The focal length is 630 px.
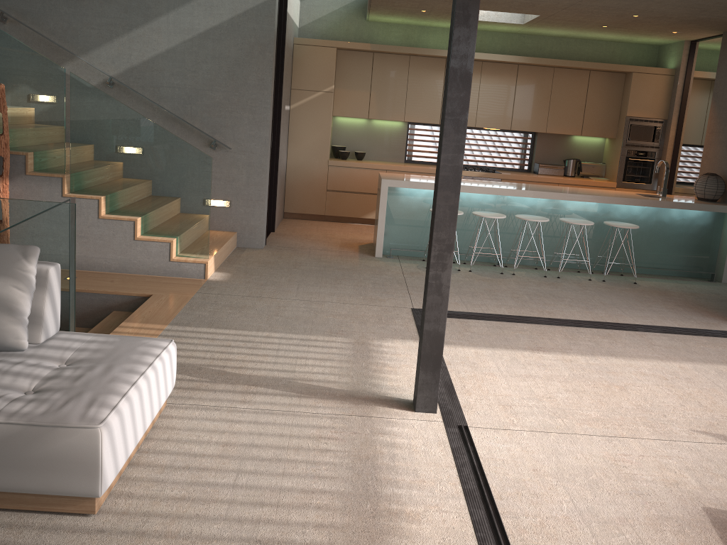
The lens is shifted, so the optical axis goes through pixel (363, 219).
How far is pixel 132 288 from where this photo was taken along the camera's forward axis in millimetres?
5306

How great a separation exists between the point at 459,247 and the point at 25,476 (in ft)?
18.3

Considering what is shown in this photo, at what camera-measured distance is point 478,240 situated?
280 inches

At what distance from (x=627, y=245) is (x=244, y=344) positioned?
15.4 feet

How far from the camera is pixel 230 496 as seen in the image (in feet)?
8.59

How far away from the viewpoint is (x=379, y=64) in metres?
9.02

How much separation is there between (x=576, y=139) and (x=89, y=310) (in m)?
7.36

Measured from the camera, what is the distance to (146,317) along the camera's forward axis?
4.64m

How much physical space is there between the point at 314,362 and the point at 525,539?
1.85m

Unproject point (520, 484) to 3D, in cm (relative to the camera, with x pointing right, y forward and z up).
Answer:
(73, 291, -123)

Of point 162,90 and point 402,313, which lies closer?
point 402,313

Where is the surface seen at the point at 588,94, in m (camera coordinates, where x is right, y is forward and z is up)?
(3.27, 9.14, 1.83)

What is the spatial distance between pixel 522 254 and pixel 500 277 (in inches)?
32.2

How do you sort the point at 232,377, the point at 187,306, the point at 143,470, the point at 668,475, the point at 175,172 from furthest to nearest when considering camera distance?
the point at 175,172, the point at 187,306, the point at 232,377, the point at 668,475, the point at 143,470

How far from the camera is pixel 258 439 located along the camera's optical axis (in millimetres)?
3079

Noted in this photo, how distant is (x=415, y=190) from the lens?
23.7 feet

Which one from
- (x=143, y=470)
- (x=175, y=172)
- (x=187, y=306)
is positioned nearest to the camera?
(x=143, y=470)

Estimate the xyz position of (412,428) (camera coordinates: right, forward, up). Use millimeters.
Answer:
(260, 3312, -1101)

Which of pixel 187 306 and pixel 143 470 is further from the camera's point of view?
pixel 187 306

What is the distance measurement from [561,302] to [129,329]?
3827 mm

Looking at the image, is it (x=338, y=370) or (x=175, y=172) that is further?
(x=175, y=172)

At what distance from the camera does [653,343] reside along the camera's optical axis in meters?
5.03

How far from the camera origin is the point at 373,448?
3085mm
